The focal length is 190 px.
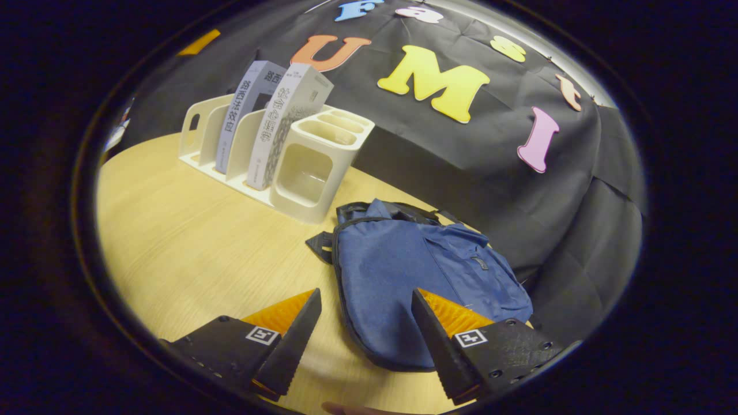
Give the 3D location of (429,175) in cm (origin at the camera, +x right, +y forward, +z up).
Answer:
(23.0, 62.6, 20.0)

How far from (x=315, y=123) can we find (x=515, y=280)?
52.9 centimetres

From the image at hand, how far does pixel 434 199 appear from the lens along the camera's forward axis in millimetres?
675

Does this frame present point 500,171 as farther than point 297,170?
Yes

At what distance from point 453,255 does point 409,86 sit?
2.134 feet

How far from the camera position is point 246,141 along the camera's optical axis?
26.9 centimetres

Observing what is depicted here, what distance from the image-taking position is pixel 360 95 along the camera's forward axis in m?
0.542

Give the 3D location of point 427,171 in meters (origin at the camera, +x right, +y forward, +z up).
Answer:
(0.220, 0.619, 0.214)

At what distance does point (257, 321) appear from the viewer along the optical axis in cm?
8.2

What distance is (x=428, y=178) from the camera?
2.074 ft

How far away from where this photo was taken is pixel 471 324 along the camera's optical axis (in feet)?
0.268

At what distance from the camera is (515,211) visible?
58.7 cm

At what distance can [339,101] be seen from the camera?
56.4cm

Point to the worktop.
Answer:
(172, 230)

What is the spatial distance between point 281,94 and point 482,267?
487 mm

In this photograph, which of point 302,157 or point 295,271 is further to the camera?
point 302,157

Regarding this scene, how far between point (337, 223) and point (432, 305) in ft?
0.837

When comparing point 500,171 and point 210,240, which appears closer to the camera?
point 210,240
